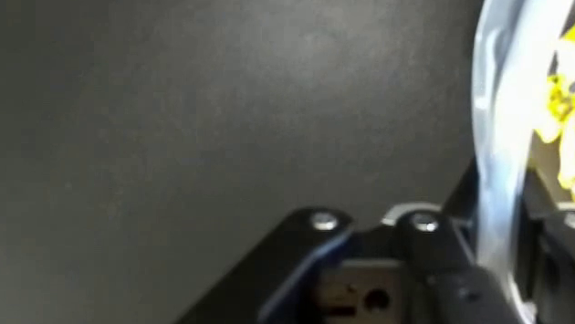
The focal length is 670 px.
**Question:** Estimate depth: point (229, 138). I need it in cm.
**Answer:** 26.7 centimeters

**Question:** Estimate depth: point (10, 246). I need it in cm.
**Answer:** 32.6 centimeters

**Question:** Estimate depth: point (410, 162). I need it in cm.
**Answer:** 24.7 centimeters

